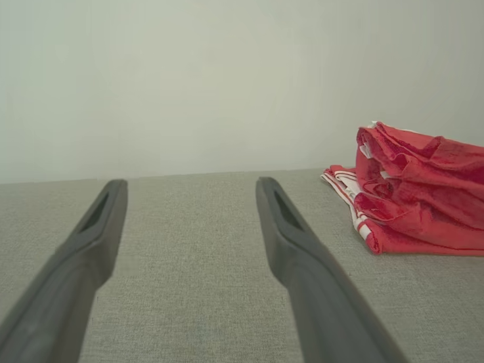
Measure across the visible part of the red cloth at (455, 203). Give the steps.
Real span: about 10.5 cm
Edge pixels: (454, 254), (458, 141)
Span in pixels = sqrt((458 - 454)^2 + (254 - 141)^2) = 113 px
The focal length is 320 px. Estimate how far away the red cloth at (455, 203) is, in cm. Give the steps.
Distance from the camera = focal length * real span / span in pixels = 320 * 10.5 / 113 = 29.7 cm
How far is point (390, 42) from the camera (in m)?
0.566
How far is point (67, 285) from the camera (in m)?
0.069
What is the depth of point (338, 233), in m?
0.332
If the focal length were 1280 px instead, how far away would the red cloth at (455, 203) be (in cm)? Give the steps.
Distance from the camera = focal length * real span / span in pixels = 1280 * 10.5 / 113 = 118.9 cm
